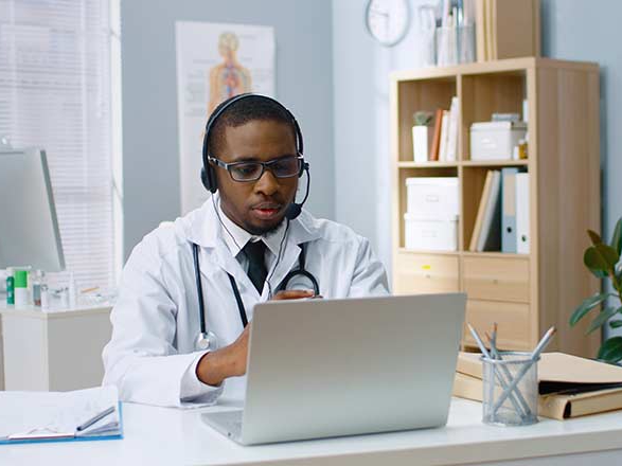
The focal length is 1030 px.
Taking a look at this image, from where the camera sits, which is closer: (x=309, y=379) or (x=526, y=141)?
(x=309, y=379)

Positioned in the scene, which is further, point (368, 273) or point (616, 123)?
point (616, 123)

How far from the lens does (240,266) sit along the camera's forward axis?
216 centimetres

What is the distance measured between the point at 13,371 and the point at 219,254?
1388 mm

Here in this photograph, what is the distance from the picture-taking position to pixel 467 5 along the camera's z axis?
4.19m

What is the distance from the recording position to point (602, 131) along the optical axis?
414 centimetres

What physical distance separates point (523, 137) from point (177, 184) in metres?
1.79

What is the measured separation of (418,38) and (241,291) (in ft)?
10.2

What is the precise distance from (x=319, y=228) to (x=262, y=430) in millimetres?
864

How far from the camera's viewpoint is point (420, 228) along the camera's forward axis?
14.4ft

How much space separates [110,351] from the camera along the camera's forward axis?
2.01 metres

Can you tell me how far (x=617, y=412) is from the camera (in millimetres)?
1703

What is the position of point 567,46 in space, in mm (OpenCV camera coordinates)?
(1052, -767, 4234)

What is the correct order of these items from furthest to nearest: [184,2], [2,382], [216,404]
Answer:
[184,2]
[2,382]
[216,404]

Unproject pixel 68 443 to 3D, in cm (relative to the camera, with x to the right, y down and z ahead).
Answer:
(-36, 31, 153)

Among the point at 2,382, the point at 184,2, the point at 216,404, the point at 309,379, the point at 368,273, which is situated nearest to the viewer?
the point at 309,379

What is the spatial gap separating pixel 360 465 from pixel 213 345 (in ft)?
2.31

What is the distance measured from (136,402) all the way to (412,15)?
11.6ft

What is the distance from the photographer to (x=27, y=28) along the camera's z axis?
4.78 metres

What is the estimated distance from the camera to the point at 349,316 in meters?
1.46

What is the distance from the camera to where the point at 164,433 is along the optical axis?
1.59 m

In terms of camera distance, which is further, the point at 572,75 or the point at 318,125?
the point at 318,125

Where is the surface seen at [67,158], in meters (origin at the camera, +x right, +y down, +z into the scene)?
(-1.16, -0.36, 4.91)
